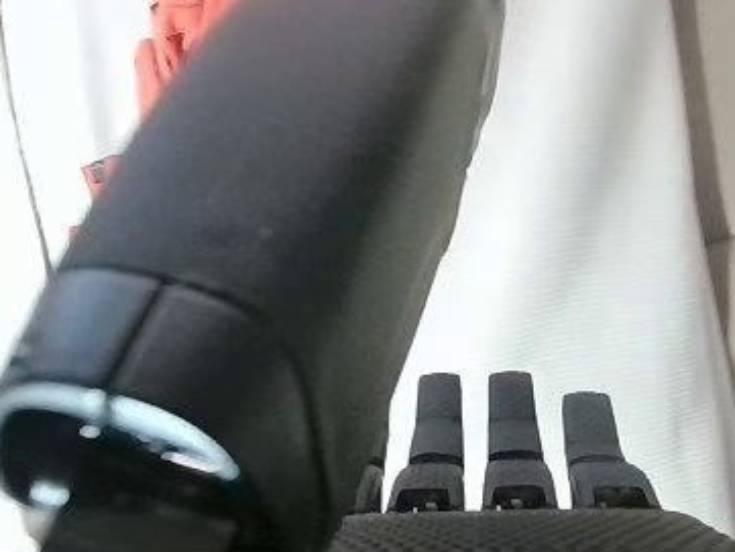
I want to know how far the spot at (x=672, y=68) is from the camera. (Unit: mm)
451 mm

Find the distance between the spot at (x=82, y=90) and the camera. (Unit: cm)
80.7 cm

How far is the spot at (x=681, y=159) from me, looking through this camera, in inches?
17.2 in

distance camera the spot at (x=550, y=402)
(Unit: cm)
40.5 cm

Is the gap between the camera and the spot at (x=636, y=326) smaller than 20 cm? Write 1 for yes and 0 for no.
0

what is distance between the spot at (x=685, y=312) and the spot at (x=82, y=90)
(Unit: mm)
724 mm

